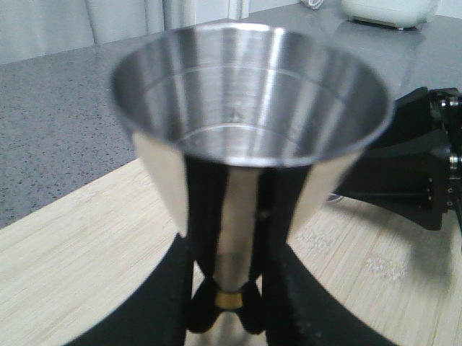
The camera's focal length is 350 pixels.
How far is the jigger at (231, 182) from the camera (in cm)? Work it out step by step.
Physical size ≈ 8.2 cm
Edge pixels: (231, 311), (232, 23)
Apparent size = √((232 − 231)² + (311 − 23)²) = 288 px
Distance from the camera = focal length × physical size ÷ apparent size = 350 × 8.2 ÷ 288 = 10.0 cm
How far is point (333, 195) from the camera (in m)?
0.259
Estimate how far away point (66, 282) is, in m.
0.182
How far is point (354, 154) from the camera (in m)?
0.062
